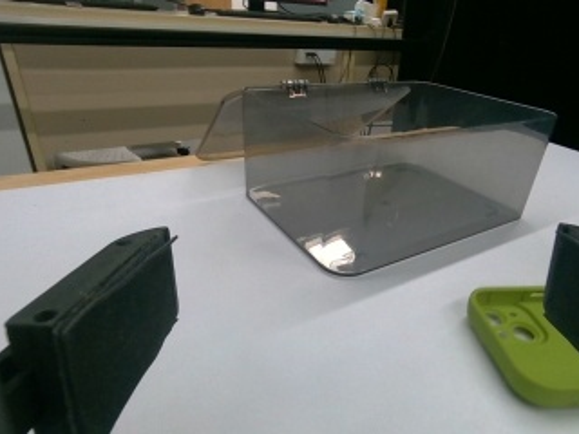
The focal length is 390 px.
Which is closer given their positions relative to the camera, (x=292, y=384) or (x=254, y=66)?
(x=292, y=384)

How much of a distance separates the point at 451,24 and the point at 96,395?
157.6cm

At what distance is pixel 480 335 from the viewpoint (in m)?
0.209

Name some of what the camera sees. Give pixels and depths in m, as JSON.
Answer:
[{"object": "box", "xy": [388, 181], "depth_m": 0.239}, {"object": "case", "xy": [522, 348], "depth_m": 0.200}]

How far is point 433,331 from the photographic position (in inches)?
8.65

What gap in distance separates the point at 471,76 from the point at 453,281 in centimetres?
148.6

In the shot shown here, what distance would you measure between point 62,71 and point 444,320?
1.355 metres

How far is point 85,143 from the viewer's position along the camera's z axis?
1.348 meters

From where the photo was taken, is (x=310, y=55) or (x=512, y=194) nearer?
(x=512, y=194)

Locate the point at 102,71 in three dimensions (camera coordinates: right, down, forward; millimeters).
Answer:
(-585, -458, 1269)

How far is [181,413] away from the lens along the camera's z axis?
0.569ft

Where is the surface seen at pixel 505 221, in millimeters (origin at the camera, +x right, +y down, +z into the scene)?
(194, 4, 337)

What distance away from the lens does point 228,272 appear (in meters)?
0.267

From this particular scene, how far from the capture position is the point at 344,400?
7.06 inches

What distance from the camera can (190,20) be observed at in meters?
1.273

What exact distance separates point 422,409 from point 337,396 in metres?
0.039

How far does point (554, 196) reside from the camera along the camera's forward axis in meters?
0.406

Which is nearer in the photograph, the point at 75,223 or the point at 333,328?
the point at 333,328
